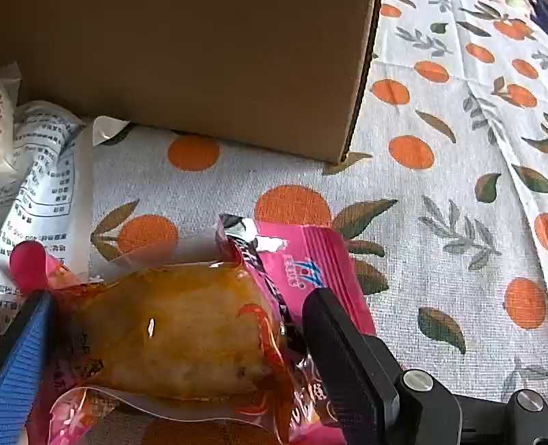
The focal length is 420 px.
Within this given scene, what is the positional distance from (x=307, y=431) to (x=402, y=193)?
0.097m

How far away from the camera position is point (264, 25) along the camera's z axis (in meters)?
0.118

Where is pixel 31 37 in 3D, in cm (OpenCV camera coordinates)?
(-9.5, -7.4, 13.6)

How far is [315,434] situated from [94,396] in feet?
0.183

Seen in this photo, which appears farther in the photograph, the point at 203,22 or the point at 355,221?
the point at 355,221

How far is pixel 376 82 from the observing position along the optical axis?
0.200m

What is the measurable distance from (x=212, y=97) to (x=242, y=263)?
2.71 inches

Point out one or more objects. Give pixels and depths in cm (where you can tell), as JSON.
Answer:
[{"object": "large white printed bag", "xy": [33, 207], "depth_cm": 12.3}, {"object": "pink packet", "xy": [300, 269], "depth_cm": 12.2}, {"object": "orange clear-wrapped snack", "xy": [184, 338]}]

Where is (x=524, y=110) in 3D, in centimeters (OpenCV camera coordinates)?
(14.3, -5.7, 19.9)

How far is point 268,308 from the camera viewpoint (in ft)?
0.330

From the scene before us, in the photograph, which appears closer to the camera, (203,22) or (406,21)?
(203,22)

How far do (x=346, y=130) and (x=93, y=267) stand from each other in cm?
10.0

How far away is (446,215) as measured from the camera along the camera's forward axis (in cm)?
15.5

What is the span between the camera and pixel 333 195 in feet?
0.514

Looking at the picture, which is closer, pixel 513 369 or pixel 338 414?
pixel 338 414

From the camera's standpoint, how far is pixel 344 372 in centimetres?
8.8

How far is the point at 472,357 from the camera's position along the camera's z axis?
123mm

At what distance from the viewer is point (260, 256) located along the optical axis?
0.119 metres
